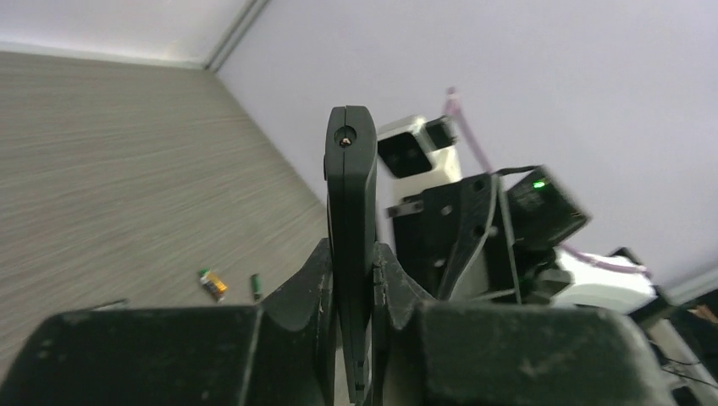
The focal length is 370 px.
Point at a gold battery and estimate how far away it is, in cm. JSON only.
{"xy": [212, 282], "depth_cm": 50.1}
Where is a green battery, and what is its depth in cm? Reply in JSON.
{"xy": [255, 285], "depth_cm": 55.7}
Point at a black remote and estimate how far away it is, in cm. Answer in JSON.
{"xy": [351, 169], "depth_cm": 9.0}
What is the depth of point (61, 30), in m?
0.559
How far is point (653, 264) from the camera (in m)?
0.714
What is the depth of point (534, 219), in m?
0.295
